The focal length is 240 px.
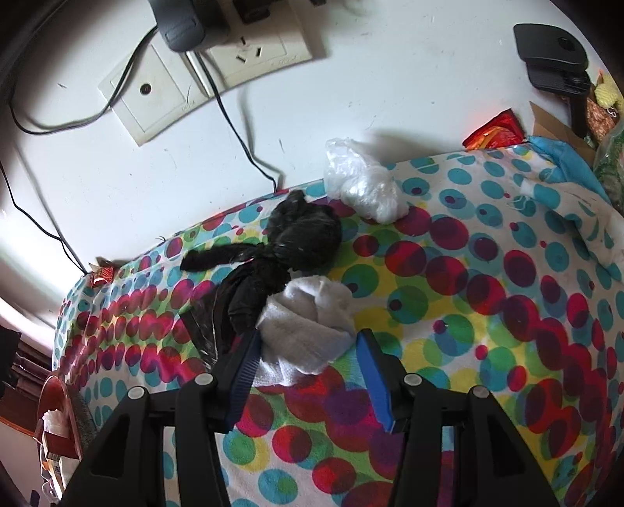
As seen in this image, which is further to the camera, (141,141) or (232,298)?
(141,141)

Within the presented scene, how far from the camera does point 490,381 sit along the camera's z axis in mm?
89

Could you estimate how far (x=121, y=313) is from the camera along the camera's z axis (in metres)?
0.221

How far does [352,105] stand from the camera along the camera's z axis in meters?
0.165

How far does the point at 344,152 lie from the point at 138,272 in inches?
10.95

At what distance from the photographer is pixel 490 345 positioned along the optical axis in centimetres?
10.0

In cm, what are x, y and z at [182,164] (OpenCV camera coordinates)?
(-12.0, -10.1, 19.2)

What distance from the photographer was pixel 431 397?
0.063m

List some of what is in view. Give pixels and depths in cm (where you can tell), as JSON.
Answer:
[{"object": "clear plastic bag", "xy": [363, 187]}, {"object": "bedspread", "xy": [468, 312], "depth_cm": 11.5}]

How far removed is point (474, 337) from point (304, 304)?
0.319 ft

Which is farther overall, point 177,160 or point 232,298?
point 177,160

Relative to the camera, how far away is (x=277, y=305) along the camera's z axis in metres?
0.115

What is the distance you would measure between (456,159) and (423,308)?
162 mm

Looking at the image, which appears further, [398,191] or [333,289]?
[398,191]

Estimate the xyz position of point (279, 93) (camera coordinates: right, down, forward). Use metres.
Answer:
(-0.022, -0.141, 0.153)

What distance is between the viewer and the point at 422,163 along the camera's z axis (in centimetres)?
19.4

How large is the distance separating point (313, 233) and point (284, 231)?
1.7 centimetres

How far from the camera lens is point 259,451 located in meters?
0.109
